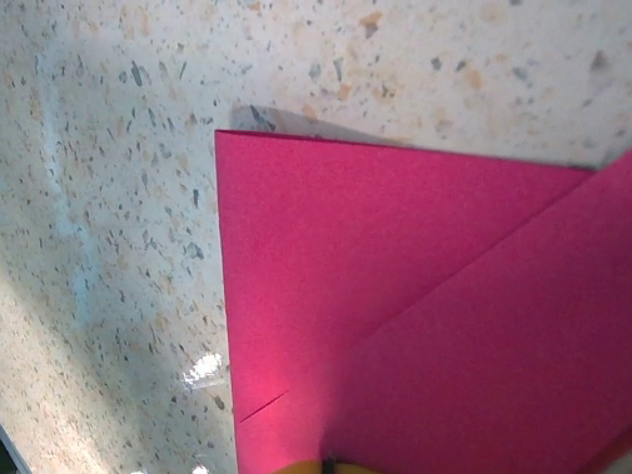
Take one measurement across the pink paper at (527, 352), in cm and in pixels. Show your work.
Physical size ≈ 2.7 cm
Edge pixels: (469, 266), (597, 455)
Apparent size = √((597 − 469)² + (455 − 266)²) = 228 px
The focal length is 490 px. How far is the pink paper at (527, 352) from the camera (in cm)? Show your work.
Depth = focal length × physical size ÷ apparent size = 490 × 2.7 ÷ 228 = 5.8 cm
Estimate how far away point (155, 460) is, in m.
0.15
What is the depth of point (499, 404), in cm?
6.3
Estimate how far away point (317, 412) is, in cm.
8.8
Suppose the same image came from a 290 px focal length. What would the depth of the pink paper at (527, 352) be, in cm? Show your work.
Depth = focal length × physical size ÷ apparent size = 290 × 2.7 ÷ 228 = 3.4 cm
